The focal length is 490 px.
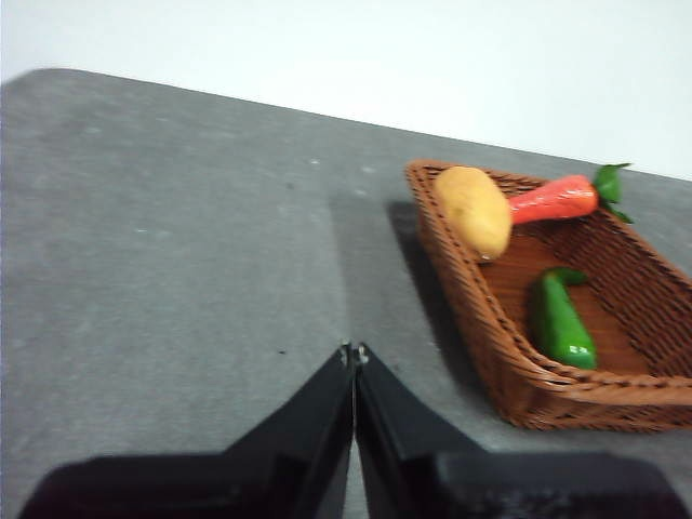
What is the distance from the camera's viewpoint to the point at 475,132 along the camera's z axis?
769 millimetres

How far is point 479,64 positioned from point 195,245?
20.85 inches

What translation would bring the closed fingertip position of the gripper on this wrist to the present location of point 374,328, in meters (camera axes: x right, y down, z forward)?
(0.014, 0.020, 0.203)

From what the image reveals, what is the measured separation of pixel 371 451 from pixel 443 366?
230mm

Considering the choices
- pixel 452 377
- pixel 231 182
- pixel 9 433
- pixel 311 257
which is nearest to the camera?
pixel 9 433

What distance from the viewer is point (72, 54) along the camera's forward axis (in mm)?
638

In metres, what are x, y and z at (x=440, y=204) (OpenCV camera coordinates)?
(0.070, -0.045, 0.400)

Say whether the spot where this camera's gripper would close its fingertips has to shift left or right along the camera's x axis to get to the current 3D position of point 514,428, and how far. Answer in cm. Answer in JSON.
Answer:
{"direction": "right", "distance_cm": 9.3}

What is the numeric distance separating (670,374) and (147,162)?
46.7 centimetres

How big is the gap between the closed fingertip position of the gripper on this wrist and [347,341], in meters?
0.19

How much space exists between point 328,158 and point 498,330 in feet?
1.24

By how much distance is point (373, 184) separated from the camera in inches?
21.51

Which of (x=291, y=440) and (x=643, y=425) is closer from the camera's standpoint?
(x=291, y=440)

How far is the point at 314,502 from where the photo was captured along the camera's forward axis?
0.261 feet

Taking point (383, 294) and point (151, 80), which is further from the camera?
point (151, 80)

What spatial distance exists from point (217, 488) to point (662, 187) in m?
0.91

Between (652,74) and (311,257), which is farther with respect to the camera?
(652,74)

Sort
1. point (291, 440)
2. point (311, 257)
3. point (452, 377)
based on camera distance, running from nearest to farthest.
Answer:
point (291, 440) < point (452, 377) < point (311, 257)

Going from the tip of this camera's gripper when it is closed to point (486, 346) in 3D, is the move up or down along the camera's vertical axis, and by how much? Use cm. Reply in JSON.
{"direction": "down", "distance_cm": 2.3}

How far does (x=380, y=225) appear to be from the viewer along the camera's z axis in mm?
466

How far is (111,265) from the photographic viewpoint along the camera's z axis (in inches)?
12.98

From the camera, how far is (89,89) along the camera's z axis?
604mm

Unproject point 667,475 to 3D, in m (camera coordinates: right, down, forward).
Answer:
(0.180, 0.124, 0.282)

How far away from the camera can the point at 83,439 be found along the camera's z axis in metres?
0.22

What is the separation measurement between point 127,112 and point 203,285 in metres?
0.34

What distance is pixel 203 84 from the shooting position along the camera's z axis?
2.234ft

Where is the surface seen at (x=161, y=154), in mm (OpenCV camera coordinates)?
(-192, -106, 493)
